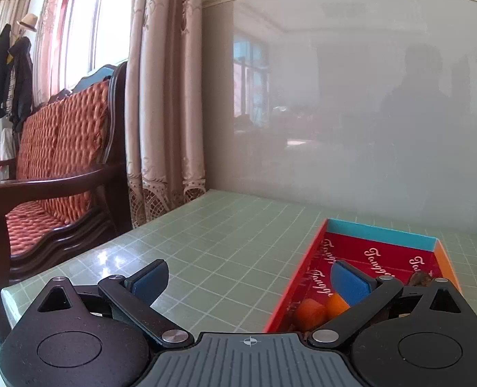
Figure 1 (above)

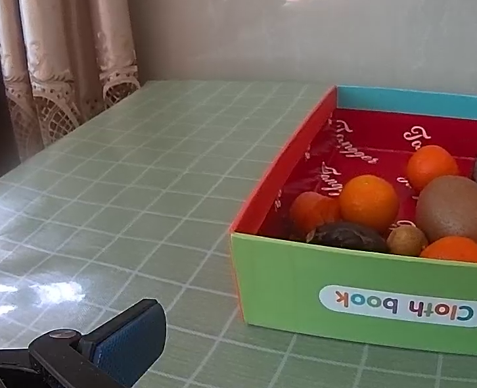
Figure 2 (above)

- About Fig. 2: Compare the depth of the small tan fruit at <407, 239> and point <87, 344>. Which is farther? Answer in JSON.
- {"answer": "small tan fruit at <407, 239>"}
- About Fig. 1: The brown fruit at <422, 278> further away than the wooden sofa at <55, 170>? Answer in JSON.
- {"answer": false}
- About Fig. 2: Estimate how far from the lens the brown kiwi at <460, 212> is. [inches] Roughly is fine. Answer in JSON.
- {"answer_in": 10}
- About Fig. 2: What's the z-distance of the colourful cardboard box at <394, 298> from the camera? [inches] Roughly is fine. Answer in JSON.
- {"answer_in": 8}
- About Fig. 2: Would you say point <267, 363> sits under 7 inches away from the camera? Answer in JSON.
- {"answer": false}
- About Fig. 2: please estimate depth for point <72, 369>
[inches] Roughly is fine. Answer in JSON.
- {"answer_in": 3}
